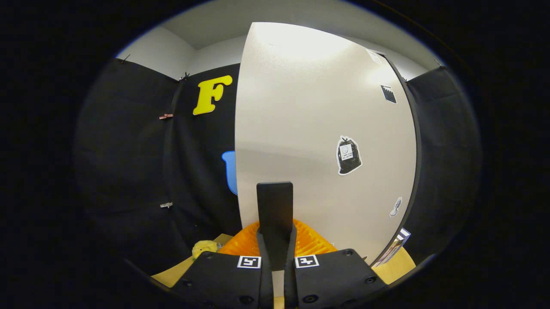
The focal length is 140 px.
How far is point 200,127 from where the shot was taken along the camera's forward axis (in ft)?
2.71

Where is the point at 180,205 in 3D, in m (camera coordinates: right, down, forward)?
(-0.683, 0.367, 0.765)

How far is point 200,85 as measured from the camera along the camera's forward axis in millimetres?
820

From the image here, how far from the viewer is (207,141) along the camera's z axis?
0.82 metres

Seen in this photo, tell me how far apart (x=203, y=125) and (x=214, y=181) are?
436 mm

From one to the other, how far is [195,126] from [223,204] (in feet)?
2.07

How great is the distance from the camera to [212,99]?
812mm

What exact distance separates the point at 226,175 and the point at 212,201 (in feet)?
0.79

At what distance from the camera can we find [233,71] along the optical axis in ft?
2.56

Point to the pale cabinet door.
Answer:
(300,128)

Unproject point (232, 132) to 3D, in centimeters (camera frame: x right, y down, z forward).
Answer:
(-27.6, -19.1, 79.9)

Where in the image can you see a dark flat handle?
[275, 210]

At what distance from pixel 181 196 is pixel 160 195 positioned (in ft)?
0.53

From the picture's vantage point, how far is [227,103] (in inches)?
31.35

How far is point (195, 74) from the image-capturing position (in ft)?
2.74

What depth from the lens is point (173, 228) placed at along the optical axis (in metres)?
0.68
